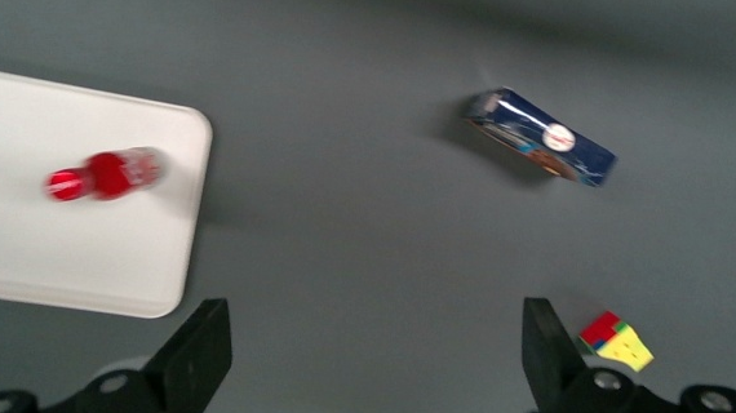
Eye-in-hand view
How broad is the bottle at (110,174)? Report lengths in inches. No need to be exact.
Best guess: 2 in.
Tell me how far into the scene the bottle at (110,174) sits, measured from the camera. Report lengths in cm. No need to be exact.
The bottle at (110,174) sits about 49 cm away.
